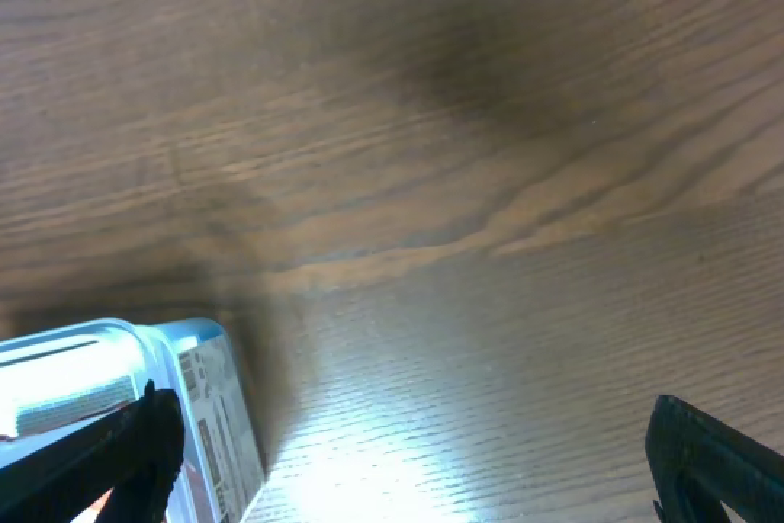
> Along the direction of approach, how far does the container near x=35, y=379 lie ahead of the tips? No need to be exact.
Close to 102 millimetres.
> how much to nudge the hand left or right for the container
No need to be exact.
Should be 177 millimetres left.
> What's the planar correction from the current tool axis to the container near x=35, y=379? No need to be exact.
The gripper should go 177 millimetres left and 71 millimetres down.
